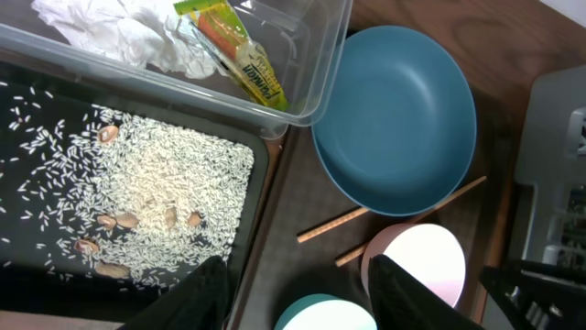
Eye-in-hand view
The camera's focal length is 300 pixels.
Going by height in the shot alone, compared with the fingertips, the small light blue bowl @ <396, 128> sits higher.
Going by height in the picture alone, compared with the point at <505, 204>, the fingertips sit lower.
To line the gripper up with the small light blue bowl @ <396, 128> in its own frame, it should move 4.9 in right and 1.9 in down.
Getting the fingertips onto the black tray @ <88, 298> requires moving 7.4 in left, 6.1 in down and 4.6 in forward.
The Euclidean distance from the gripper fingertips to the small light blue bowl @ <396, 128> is 12.1 in.
